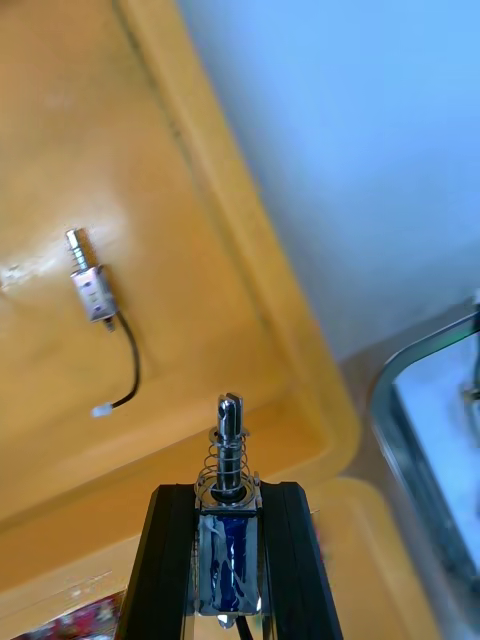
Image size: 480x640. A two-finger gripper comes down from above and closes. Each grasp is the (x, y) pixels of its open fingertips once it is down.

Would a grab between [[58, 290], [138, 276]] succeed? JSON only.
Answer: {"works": true}

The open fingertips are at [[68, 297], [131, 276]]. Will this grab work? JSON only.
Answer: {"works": true}

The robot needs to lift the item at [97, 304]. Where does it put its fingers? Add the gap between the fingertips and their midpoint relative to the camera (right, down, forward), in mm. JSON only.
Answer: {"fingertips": [[66, 287], [126, 269]], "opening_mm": 38, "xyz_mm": [-80, -19, 233]}

